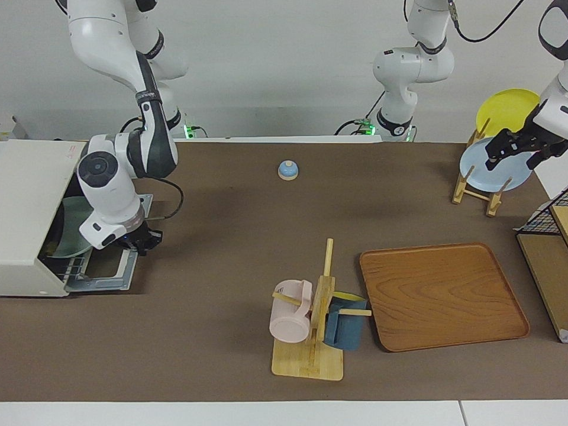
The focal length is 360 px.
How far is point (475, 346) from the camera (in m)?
0.858
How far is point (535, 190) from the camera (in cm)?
114.4
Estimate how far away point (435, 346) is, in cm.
84.9
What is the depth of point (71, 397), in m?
0.780
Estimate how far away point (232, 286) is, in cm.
93.8
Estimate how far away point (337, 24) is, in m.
1.550
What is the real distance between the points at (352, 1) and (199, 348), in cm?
141.8
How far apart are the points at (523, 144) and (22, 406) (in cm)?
114.1
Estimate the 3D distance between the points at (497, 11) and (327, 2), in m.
0.731
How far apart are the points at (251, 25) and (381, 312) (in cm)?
127.1
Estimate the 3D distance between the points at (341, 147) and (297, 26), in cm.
65.8
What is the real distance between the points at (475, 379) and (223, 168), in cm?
88.2
